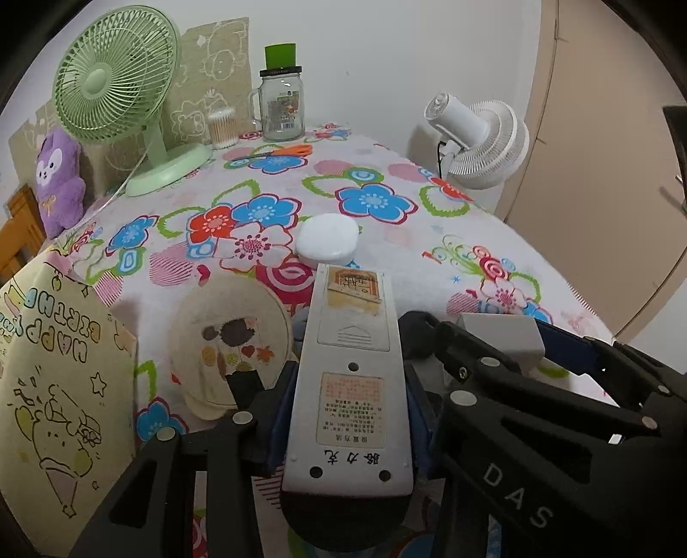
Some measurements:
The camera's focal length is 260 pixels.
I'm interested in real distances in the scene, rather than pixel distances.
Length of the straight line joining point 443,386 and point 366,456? 0.078 metres.
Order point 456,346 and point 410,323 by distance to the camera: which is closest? Point 456,346.
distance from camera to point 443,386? 0.138 metres.
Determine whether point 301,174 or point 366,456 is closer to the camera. Point 366,456.
